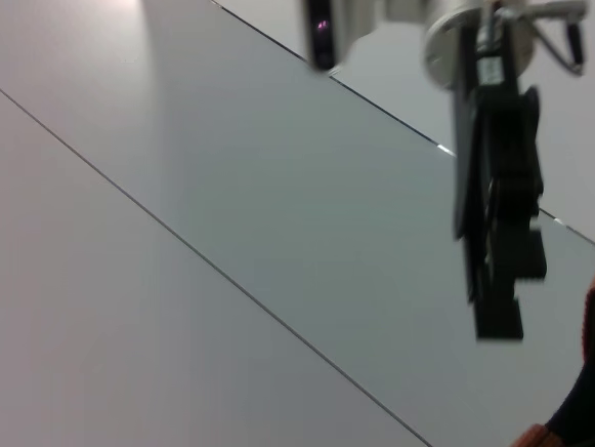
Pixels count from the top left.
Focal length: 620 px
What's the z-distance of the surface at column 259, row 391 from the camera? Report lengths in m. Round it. 0.59
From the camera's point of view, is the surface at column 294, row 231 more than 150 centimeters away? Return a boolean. False
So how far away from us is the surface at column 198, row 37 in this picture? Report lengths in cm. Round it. 100
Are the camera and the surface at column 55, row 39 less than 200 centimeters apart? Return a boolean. True
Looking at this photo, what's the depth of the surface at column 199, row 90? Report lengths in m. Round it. 0.90
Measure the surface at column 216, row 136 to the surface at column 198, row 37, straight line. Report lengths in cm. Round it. 25
